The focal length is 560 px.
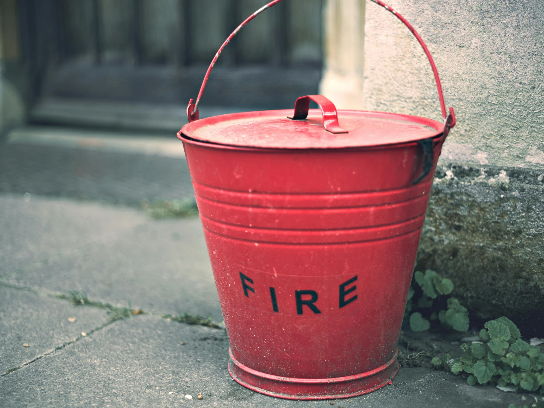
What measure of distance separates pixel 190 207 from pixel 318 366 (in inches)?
84.8

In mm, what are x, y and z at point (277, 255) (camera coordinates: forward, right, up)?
(1551, 16, -145)

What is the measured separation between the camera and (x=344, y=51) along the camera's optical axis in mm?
3640

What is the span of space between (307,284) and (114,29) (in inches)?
168

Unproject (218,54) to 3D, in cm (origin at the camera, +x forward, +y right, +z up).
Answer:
(178, -17, 48)

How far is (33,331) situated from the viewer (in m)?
2.11

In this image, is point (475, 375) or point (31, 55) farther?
point (31, 55)

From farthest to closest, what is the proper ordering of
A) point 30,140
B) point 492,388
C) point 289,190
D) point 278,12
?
point 30,140 → point 278,12 → point 492,388 → point 289,190

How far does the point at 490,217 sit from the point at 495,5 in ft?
2.40

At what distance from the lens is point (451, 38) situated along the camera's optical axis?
197 centimetres

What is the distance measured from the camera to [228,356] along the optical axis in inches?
77.6

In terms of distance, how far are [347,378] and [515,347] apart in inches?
21.4

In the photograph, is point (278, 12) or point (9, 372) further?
point (278, 12)

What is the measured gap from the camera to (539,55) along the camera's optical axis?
1.87m

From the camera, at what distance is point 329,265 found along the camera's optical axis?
155 centimetres

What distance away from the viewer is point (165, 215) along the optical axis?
356 centimetres

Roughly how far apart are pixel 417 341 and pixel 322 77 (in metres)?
2.72

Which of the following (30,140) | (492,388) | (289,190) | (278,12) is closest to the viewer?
(289,190)

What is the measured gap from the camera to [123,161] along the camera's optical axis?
460cm

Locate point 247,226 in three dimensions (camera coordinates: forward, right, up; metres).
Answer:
(1.55, -0.07, -0.06)

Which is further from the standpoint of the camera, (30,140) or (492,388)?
(30,140)

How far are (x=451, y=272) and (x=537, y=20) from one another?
3.02 feet

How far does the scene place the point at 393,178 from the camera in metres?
1.51
